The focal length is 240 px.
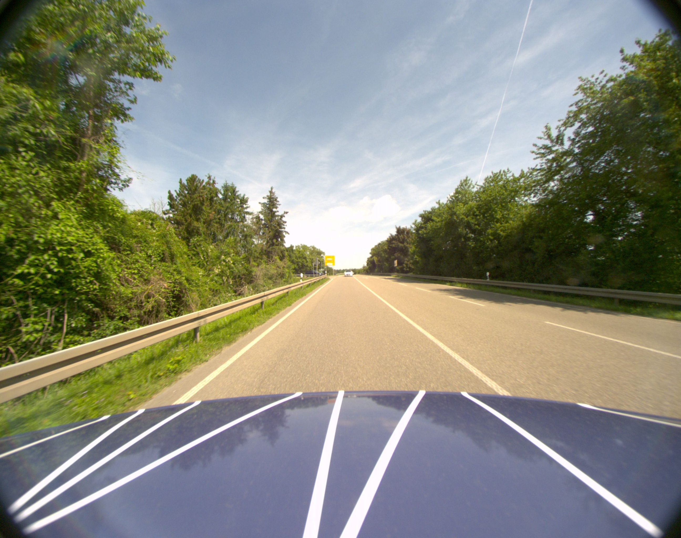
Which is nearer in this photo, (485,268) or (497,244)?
(497,244)

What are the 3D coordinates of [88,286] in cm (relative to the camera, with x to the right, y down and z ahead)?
(-581, 33, 547)

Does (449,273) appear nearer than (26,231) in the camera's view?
No

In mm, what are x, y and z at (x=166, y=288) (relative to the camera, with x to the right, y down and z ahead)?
(-6034, 581, 8252)

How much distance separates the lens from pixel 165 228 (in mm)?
11141

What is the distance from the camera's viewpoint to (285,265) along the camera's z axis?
2754 centimetres

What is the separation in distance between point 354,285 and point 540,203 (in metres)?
14.9

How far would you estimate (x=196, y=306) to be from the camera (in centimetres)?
1110

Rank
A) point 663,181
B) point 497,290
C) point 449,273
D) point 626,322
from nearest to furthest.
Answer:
point 626,322, point 663,181, point 497,290, point 449,273

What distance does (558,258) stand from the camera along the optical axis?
14.6 meters

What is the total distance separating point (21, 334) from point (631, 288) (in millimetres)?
19488

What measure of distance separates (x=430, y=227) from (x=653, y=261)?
60.7ft

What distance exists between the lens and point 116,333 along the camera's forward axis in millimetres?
6505

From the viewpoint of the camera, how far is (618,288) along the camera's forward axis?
1067cm

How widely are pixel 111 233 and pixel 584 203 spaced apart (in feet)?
64.0

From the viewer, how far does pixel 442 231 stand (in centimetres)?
2503

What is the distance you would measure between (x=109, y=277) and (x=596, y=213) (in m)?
19.0

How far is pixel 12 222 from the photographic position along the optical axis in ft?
14.1

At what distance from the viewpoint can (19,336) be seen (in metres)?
5.04

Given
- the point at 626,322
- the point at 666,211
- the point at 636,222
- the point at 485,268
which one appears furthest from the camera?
the point at 485,268

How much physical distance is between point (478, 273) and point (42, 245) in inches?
1016

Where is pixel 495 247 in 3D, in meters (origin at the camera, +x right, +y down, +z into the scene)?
(12.58, -1.97, 19.61)

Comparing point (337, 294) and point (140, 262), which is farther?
point (337, 294)
